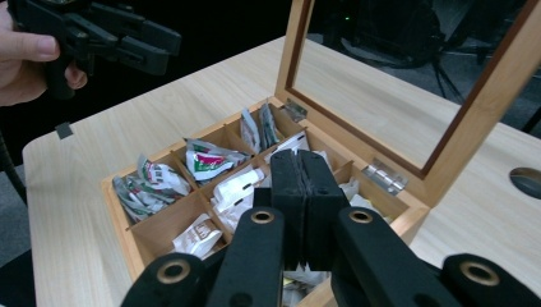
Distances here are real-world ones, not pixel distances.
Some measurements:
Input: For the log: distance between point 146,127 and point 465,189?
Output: 47.3 cm
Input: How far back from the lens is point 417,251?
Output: 28.4 cm
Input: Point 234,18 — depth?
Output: 100.9 cm
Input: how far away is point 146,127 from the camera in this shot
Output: 46.9 cm
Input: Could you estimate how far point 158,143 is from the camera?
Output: 43.6 cm
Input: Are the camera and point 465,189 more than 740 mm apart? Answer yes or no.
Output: No
